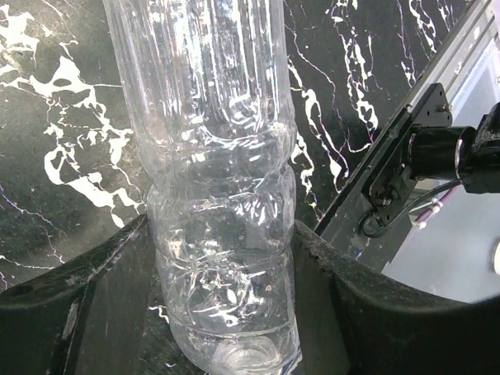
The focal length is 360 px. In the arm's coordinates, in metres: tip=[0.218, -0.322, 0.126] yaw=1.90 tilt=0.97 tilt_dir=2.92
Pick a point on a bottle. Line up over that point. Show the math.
Bottle: pixel (199, 29)
Spot straight below the gripper: (220, 225)
Error right in the image ≈ -0.028 m
Error up in the image ≈ 0.067 m
Image right, in the arm's axes = (cos(yaw), sin(yaw)) = (cos(1.90), sin(1.90)) = (-0.323, 0.946)
Image up, in the arm's axes = (-sin(yaw), cos(yaw)) = (-0.946, -0.323)
Move = error right * image right + error up * image up = -0.028 * (-0.323, 0.946) + 0.067 * (-0.946, -0.323) = (-0.054, -0.048) m
New position = tip + move = (0.218, -0.322) + (-0.054, -0.048) = (0.164, -0.370) m
Distance to move = sqrt((-0.054)^2 + (-0.048)^2) = 0.072 m
Already lined up (within 0.02 m)? 0.072 >= 0.02, so no
